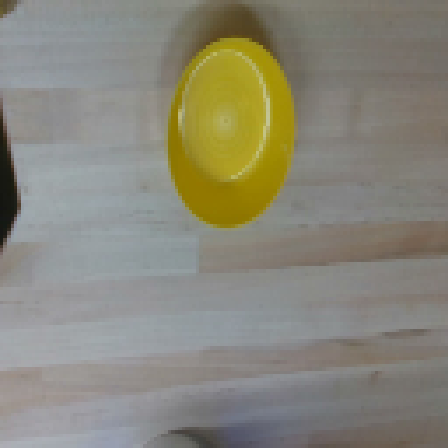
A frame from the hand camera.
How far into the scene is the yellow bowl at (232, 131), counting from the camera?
41.0 centimeters
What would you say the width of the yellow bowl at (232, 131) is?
11.1 centimeters
